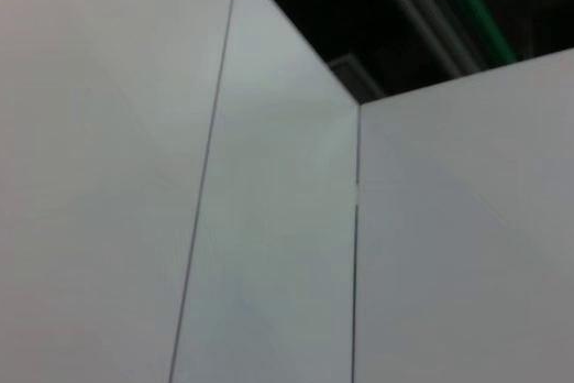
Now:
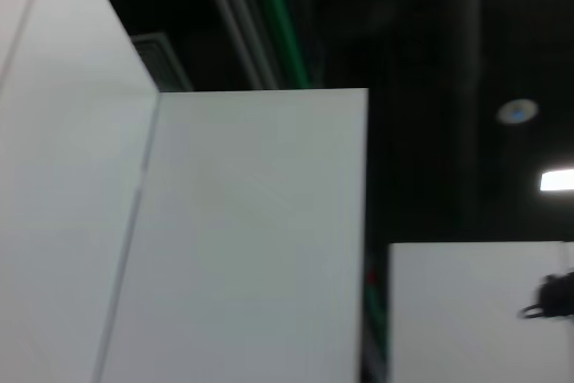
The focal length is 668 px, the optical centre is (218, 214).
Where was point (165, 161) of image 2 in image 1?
[377, 170]
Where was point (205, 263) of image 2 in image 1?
[440, 266]
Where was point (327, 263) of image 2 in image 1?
out of view
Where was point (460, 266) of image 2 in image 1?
out of view
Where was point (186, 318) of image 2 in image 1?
[432, 326]
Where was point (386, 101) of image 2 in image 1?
out of view
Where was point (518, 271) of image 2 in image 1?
out of view
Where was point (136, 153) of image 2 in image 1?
[346, 168]
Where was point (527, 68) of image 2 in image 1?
out of view
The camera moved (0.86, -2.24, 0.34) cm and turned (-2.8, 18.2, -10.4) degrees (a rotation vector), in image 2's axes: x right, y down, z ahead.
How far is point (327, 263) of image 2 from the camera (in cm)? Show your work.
Match in image 1: out of view, so can't triangulate
Depth ≈ 108.3 cm
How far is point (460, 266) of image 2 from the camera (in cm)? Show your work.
Match in image 1: out of view, so can't triangulate
Depth ≈ 145.2 cm
